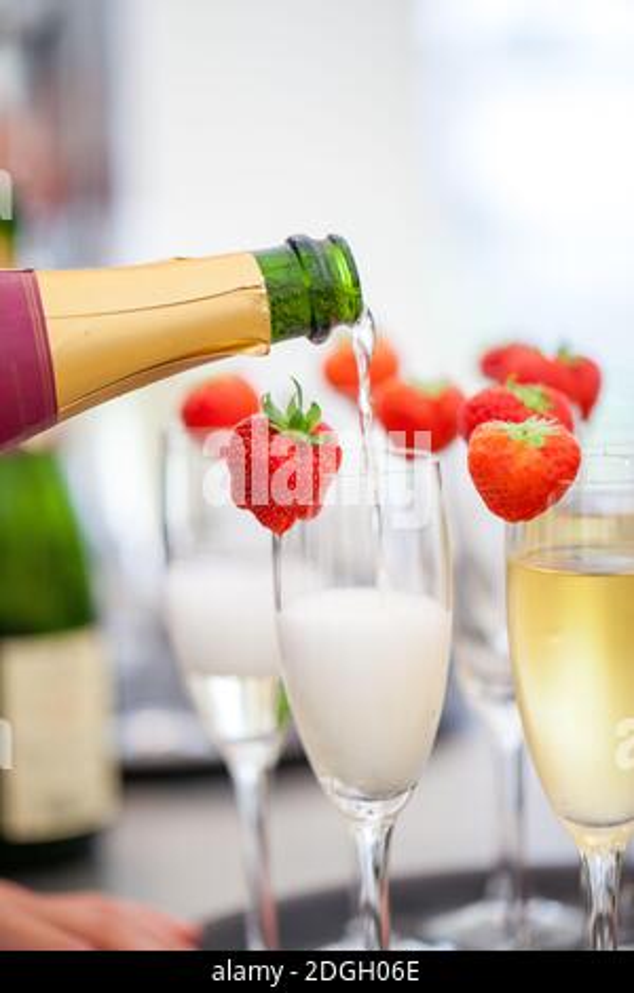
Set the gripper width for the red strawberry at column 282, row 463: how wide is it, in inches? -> Side to side, the width of the red strawberry at column 282, row 463 is about 1.3 in.
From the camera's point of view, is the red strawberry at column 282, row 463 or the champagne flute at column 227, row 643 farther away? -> Between the champagne flute at column 227, row 643 and the red strawberry at column 282, row 463, the greater distance from the camera belongs to the champagne flute.
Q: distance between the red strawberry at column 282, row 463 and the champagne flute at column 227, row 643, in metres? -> The segment joining the red strawberry at column 282, row 463 and the champagne flute at column 227, row 643 has a length of 0.167 m.
